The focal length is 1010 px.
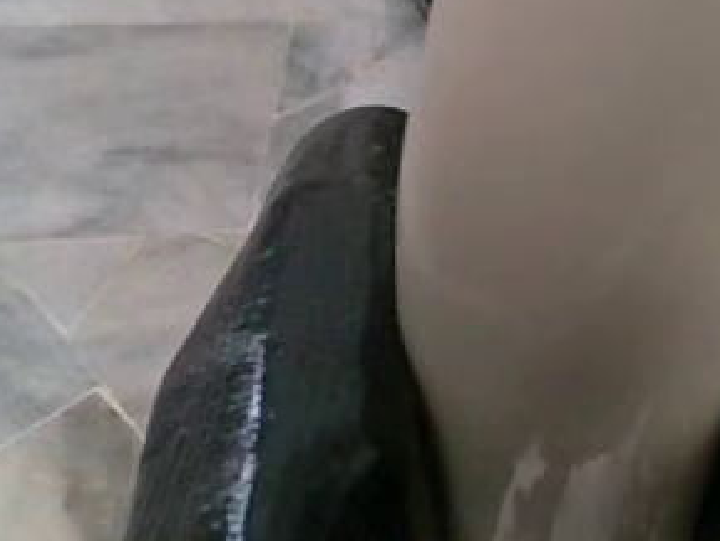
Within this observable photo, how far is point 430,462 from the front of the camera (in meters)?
0.067

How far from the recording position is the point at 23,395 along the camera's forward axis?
2.788 ft

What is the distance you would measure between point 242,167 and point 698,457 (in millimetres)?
946

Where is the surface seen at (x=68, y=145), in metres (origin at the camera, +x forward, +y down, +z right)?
(0.994, -0.125, -0.288)

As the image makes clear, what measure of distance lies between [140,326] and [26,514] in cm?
17.7

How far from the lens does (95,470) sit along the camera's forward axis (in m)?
0.821

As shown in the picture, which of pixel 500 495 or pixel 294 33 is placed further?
pixel 294 33

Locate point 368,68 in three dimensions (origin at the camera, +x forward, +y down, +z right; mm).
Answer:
(1082, -222, 10)

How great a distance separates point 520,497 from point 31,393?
83.7 centimetres

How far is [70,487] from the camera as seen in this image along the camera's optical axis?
0.811m

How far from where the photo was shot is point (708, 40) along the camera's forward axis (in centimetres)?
7.7

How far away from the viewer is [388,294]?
0.065 meters

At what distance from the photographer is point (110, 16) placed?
3.626 ft

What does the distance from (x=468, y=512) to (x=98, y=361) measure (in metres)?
0.835

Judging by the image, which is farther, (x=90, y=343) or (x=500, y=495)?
(x=90, y=343)

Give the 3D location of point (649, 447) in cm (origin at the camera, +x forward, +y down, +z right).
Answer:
(6.4, 1.1, 1.8)

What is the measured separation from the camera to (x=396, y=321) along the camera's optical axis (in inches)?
2.51

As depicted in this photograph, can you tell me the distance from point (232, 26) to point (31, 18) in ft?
0.723

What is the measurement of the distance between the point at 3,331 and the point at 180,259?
6.35 inches

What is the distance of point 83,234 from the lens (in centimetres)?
93.8
